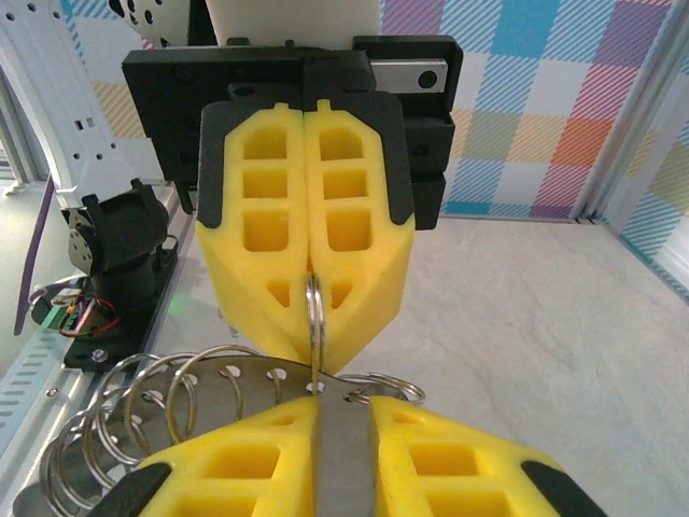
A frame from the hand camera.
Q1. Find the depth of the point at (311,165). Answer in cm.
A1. 10.1 centimeters

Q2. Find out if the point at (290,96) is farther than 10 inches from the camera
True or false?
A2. False

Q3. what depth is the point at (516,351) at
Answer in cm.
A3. 49.1 centimeters

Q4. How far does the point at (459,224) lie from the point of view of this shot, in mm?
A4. 717 millimeters

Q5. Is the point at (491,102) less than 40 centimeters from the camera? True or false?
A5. False

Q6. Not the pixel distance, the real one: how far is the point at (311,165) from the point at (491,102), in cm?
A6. 70.0 centimeters

